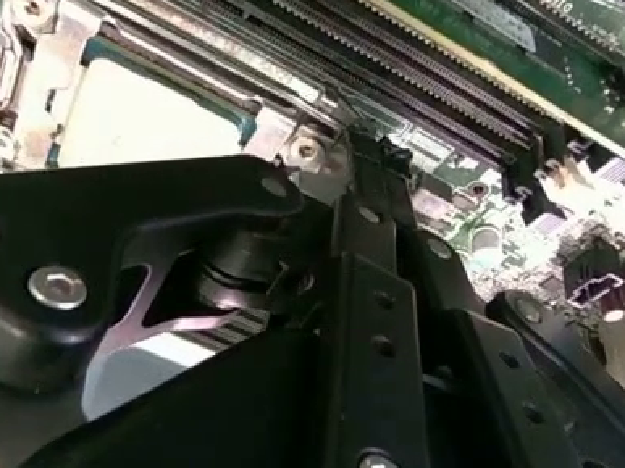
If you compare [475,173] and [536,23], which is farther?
[475,173]

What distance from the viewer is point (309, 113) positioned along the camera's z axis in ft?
0.496

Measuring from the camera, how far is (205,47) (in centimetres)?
14.2

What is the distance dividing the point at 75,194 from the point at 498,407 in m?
0.062

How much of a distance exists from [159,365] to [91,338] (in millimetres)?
172

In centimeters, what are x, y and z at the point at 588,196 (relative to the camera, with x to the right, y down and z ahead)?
(6.0, -0.8, 13.8)

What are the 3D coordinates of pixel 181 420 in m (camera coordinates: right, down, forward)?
(-0.014, 0.020, 0.068)

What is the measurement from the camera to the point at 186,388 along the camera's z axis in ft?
0.236

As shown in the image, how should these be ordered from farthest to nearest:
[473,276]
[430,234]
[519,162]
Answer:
[473,276] → [519,162] → [430,234]

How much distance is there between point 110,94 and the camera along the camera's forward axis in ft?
0.490

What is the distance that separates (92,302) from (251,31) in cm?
8.3

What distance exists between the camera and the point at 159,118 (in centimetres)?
15.2

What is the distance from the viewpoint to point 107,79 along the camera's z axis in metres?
0.146

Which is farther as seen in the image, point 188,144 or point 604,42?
point 188,144

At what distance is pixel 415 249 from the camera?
118mm

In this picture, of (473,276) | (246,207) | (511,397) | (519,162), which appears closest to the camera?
(511,397)

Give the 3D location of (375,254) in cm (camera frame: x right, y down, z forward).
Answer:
(1.0, 0.3, 10.5)

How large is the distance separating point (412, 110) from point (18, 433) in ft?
0.351

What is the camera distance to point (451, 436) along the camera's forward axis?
8.3cm

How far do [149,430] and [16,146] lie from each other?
0.128m

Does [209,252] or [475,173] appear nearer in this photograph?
[209,252]

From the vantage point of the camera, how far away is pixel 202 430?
0.223 feet

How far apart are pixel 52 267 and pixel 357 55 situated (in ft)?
0.286
